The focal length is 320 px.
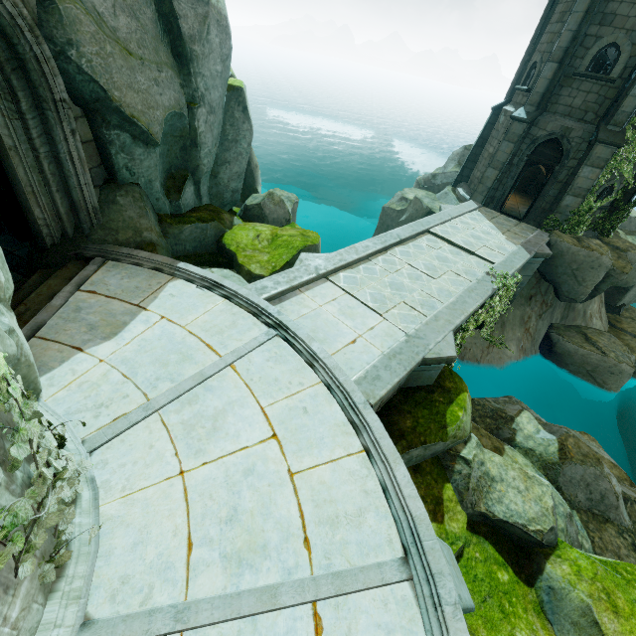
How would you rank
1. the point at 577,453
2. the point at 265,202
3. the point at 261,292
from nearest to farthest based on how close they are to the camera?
the point at 261,292 → the point at 577,453 → the point at 265,202

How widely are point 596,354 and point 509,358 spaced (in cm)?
358

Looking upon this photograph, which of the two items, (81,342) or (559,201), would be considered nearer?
(81,342)

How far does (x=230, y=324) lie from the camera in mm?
6867

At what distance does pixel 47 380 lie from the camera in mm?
5188

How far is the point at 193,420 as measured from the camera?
16.7ft

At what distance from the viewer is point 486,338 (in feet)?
48.0

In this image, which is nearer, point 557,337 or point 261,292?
point 261,292

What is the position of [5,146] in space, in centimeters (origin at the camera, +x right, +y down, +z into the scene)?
(-603, -331, 613)

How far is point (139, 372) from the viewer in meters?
5.59

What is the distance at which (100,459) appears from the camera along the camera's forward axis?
443 cm

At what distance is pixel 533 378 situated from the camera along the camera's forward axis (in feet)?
52.2

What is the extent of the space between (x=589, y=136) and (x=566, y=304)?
7457mm

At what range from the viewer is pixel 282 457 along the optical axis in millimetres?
4891

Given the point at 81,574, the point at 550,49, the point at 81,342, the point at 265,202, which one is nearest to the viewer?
the point at 81,574

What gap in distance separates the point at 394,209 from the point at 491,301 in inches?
454

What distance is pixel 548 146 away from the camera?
1423 centimetres

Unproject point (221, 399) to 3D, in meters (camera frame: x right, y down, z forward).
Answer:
(-1.66, 1.41, 5.46)

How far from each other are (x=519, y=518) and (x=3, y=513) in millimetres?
8580

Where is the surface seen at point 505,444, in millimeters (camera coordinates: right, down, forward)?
(5490, 3714, 9320)

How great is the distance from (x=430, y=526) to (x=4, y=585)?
4504 mm

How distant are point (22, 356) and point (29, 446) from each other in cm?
178

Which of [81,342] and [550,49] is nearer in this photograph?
[81,342]
